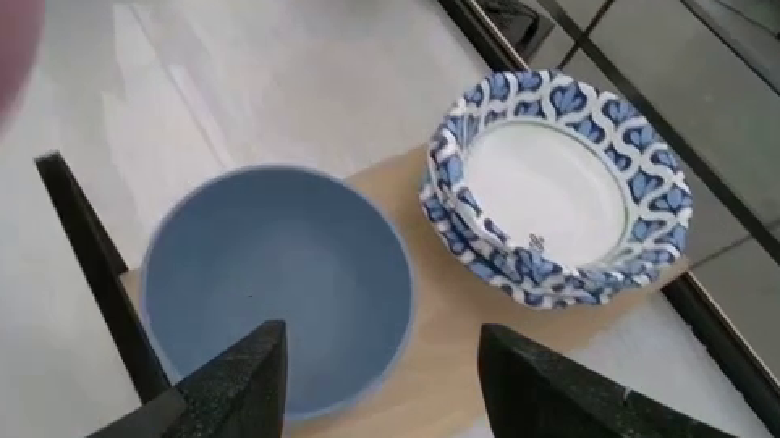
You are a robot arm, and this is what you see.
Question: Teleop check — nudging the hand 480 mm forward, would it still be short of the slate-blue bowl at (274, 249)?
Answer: No

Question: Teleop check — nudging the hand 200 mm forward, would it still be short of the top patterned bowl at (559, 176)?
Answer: Yes

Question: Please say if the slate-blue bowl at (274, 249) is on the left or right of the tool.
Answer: Left

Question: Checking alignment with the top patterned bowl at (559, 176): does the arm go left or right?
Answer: Right

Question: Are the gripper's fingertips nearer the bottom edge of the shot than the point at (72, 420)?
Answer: No

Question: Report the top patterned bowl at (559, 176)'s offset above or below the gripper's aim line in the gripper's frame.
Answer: Down by 31 mm

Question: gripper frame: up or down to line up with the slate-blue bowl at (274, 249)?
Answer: Down

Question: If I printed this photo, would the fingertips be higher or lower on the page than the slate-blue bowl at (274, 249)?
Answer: Lower

